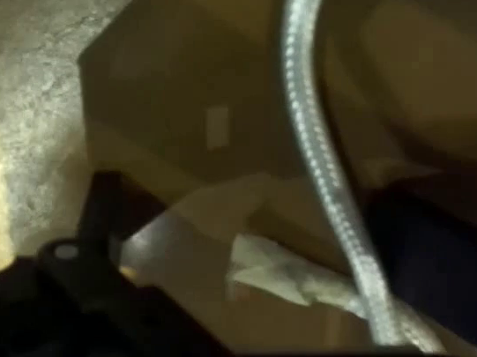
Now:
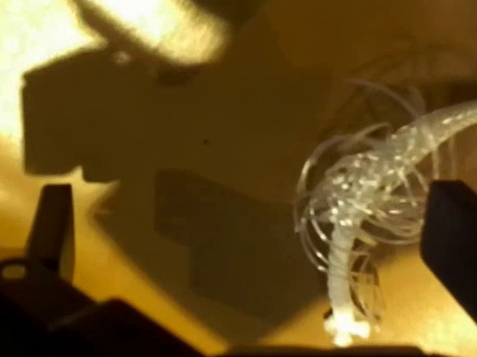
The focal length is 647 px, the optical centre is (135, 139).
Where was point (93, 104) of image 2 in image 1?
out of view
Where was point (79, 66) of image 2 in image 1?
out of view
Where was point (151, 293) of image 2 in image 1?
out of view
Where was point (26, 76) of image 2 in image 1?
out of view
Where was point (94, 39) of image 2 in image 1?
out of view
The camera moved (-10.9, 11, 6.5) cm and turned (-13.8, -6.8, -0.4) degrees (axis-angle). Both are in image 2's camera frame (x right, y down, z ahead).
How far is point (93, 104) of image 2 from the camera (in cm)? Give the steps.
In image 1: out of view, so can't triangulate
Depth by eye ≈ 19.3 cm
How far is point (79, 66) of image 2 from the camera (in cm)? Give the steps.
In image 1: out of view, so can't triangulate
Depth by eye ≈ 18.8 cm
